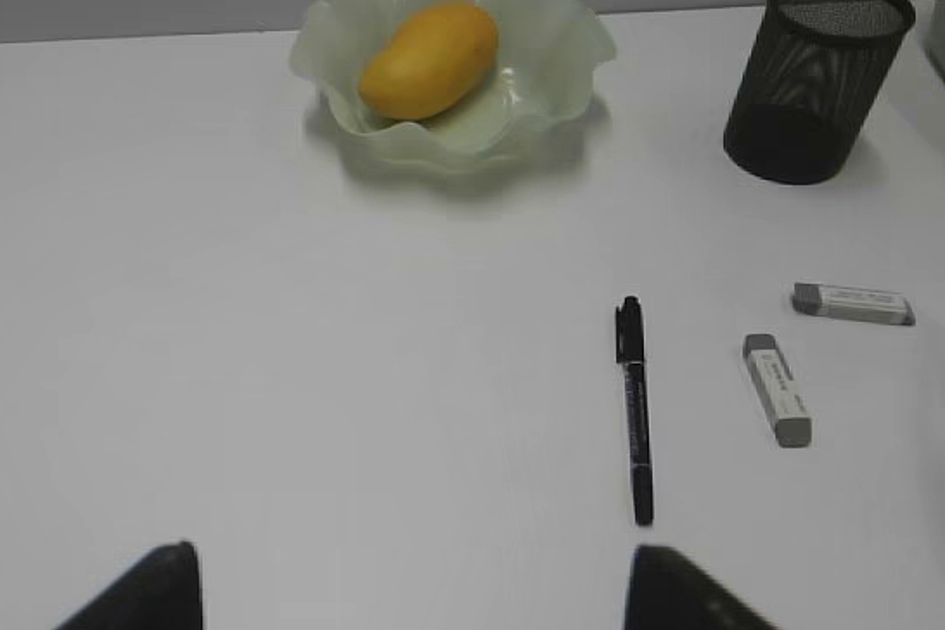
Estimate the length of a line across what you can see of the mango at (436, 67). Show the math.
Real size ≈ 6.3 cm
Edge pixels: (398, 29), (465, 96)
Apparent size = √((465 − 398)² + (96 − 29)²) = 95 px
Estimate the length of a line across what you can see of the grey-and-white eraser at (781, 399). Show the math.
Real size ≈ 6.5 cm
Edge pixels: (755, 334), (799, 445)
Apparent size = √((799 − 755)² + (445 − 334)²) = 119 px
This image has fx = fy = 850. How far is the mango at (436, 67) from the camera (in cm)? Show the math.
Distance from the camera = focal length × real size ÷ apparent size = 850 × 6.3 ÷ 95 = 56.4 cm
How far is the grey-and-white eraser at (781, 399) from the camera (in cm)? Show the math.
Distance from the camera = focal length × real size ÷ apparent size = 850 × 6.5 ÷ 119 = 46.4 cm
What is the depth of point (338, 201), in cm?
54.4
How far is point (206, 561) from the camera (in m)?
0.382
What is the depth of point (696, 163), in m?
0.567
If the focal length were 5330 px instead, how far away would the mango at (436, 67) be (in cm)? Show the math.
Distance from the camera = focal length × real size ÷ apparent size = 5330 × 6.3 ÷ 95 = 353.5 cm
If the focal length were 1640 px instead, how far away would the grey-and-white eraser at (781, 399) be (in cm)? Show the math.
Distance from the camera = focal length × real size ÷ apparent size = 1640 × 6.5 ÷ 119 = 89.6 cm
